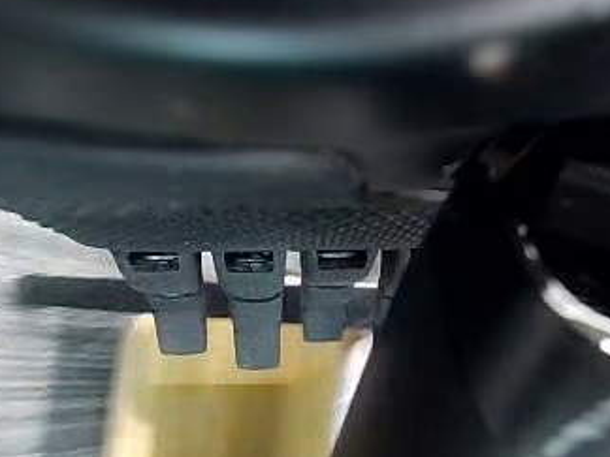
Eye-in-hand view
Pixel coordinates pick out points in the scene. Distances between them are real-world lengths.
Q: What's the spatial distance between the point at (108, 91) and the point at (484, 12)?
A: approx. 4 cm
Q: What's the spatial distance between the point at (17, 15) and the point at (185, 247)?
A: approx. 5 cm
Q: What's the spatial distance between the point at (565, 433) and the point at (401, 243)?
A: approx. 5 cm
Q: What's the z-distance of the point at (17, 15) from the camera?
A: approx. 6 cm
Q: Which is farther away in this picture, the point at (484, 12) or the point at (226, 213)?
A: the point at (226, 213)
